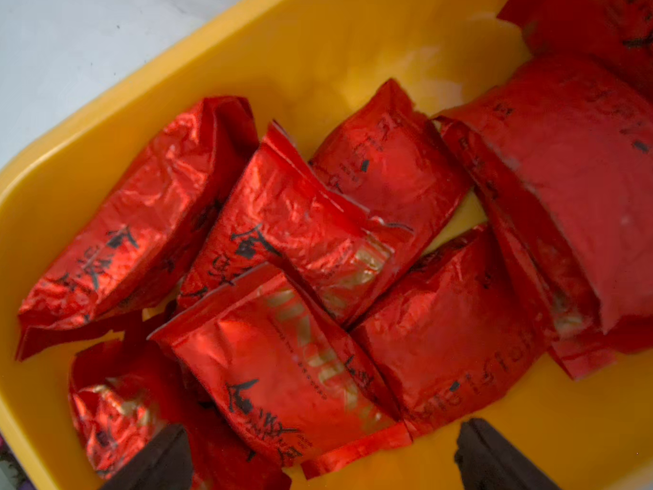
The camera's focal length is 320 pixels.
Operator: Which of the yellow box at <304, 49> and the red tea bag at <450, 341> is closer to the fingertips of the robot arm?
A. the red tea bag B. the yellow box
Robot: A.
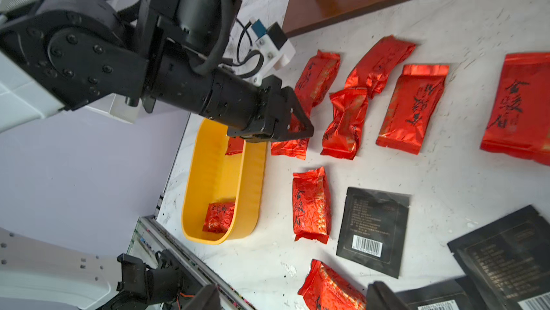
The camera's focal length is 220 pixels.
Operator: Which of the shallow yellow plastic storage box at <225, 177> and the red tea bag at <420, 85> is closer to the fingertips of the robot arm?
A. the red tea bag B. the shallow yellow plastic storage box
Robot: A.
